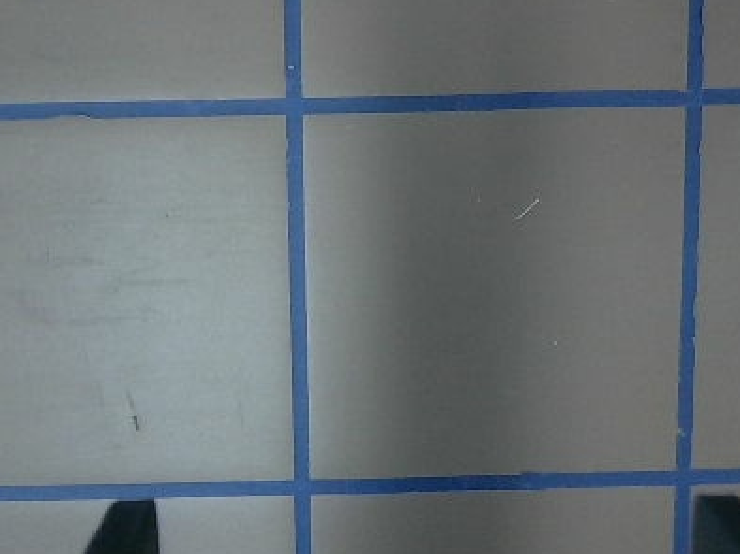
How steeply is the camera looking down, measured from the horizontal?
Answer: 79°
